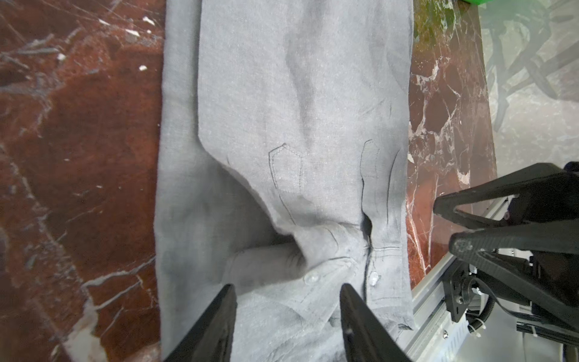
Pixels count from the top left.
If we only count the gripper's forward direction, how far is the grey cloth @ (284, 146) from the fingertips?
82 millimeters.
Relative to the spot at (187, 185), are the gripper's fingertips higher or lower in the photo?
In the photo, the gripper's fingertips appear lower than the spot at (187, 185).
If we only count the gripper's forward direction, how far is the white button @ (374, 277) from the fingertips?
69 millimeters.
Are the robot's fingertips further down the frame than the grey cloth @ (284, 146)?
Yep.
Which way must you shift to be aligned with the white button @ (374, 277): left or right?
Right.
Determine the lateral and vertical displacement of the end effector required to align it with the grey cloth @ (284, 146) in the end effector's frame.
1 millimeter left / 42 millimeters up.
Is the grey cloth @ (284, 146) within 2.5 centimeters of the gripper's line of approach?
Nope.
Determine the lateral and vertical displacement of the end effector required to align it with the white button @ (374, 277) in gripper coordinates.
82 millimeters right / 72 millimeters down.
